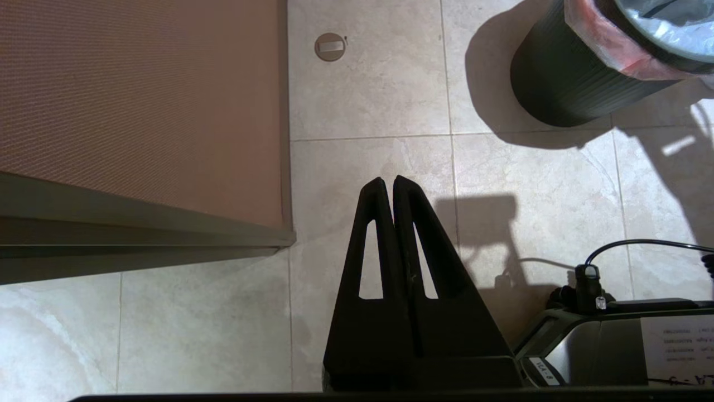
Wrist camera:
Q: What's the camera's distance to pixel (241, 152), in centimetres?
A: 41.7 centimetres.
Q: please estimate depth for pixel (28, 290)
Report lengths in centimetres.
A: About 64.8 centimetres from the camera.
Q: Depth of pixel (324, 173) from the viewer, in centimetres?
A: About 66.9 centimetres from the camera.
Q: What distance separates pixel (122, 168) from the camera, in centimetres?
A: It's about 22.1 centimetres away.
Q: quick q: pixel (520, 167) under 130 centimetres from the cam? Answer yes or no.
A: Yes.
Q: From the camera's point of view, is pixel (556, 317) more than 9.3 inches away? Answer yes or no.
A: Yes.
